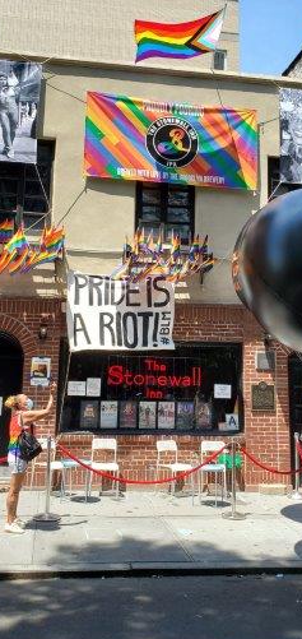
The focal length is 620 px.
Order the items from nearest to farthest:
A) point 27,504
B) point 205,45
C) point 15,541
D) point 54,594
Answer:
point 54,594, point 15,541, point 27,504, point 205,45

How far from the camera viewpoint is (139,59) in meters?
11.0

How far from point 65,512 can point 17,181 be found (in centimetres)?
570

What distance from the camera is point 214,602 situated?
581 cm

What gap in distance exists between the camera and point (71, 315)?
10.4 metres

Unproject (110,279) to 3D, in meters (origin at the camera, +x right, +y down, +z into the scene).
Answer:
(-0.70, -0.68, 10.69)

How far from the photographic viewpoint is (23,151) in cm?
1069

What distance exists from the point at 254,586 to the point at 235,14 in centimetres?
2979

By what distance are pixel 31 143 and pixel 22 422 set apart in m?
5.24

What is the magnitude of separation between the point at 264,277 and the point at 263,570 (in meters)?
3.47

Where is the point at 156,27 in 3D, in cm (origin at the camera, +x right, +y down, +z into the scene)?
(9, -527, 1105)

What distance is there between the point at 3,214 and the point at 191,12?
22330mm

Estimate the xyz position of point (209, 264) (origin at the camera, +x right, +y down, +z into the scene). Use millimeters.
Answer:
(1024, -958, 10812)

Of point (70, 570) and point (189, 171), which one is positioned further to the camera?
point (189, 171)

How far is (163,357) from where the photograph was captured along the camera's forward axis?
1117cm

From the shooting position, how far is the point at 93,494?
33.9ft

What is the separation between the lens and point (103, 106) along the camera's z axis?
1115cm

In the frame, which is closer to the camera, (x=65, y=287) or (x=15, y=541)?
(x=15, y=541)

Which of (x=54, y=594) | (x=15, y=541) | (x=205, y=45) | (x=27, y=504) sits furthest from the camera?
(x=205, y=45)

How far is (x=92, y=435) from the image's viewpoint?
10606 millimetres

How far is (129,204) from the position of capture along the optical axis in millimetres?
11119

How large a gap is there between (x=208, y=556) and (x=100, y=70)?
8.59 metres

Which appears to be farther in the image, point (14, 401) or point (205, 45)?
point (205, 45)
